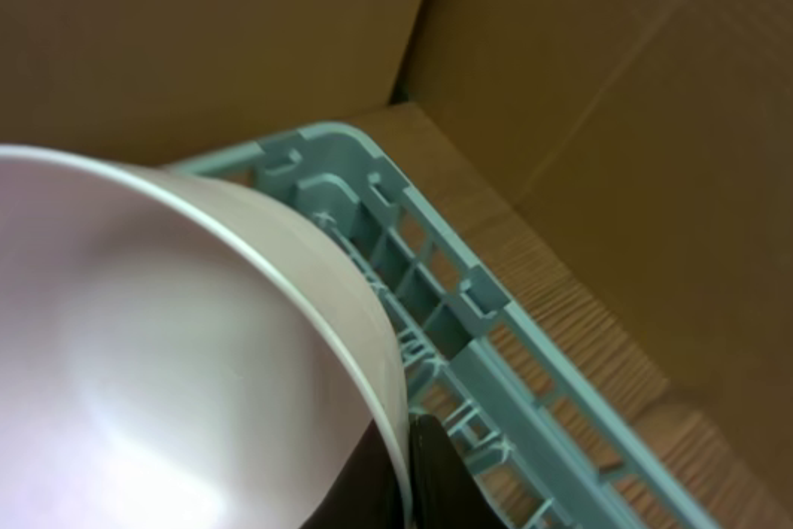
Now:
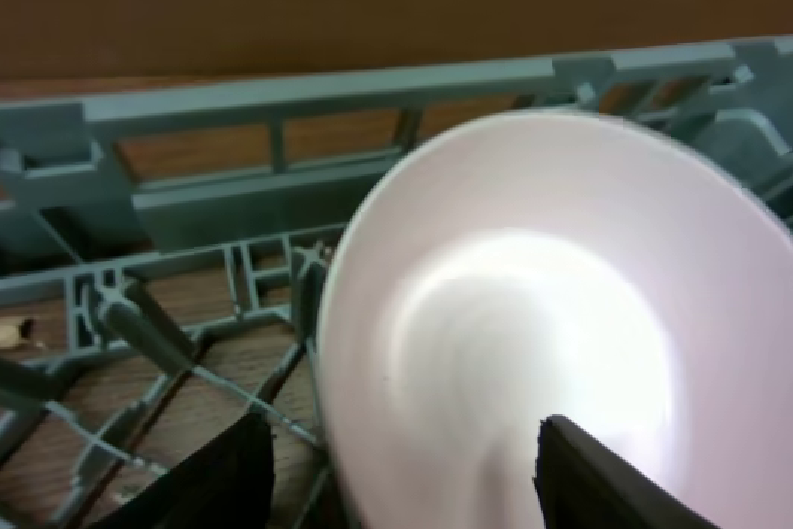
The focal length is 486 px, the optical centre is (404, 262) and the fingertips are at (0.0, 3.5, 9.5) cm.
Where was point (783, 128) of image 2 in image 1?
[350, 183]
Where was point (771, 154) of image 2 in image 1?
[352, 202]
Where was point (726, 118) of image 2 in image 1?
[311, 184]
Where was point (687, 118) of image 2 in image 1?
[279, 191]
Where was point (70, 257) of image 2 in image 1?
out of view
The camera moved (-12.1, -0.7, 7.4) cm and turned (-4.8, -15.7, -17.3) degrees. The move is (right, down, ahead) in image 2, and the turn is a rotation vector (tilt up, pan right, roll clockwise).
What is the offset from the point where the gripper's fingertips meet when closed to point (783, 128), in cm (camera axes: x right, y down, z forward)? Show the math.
Match in image 1: (350, 183)
Lens distortion: small
Without the rotation = (350, 183) rotated by (4.8, 15.7, 17.3) degrees = (516, 147)
Disparity in x = 516 - 783 = -267 px
Pixels from centre = 516 - 404 = 112 px
Depth = (focal length * move right - pixels from centre * move ahead) / disparity = (486 * (-12.1) - 112 * 7.4) / (-267) = (-5880.6 - 828.8) / (-267) = -6709.4 / (-267) = 25.1 cm
Right of the camera: about 19.9 cm
Down from the camera: about -7.0 cm
Offset = (right, down, depth) - fingertips = (19.9, -7.0, 25.1) - (0.0, 3.5, 9.5) = (19.9, -10.5, 15.6) cm
If I closed now, would that point be between the fingertips? no
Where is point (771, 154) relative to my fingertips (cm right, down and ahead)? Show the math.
Match in image 1: (352, 202)
Lens distortion: small
Without the rotation = (352, 202) rotated by (4.8, 15.7, 17.3) degrees = (512, 167)
Disparity in x = 512 - 771 = -259 px
Pixels from centre = 512 - 404 = 108 px
Depth = (focal length * move right - pixels from centre * move ahead) / disparity = (486 * (-12.1) - 108 * 7.4) / (-259) = (-5880.6 - 799.2) / (-259) = -6679.8 / (-259) = 25.8 cm
Right of the camera: about 19.8 cm
Down from the camera: about -5.9 cm
Offset = (right, down, depth) - fingertips = (19.8, -5.9, 25.8) - (0.0, 3.5, 9.5) = (19.8, -9.4, 16.3) cm
If I closed now, would that point be between the fingertips? no
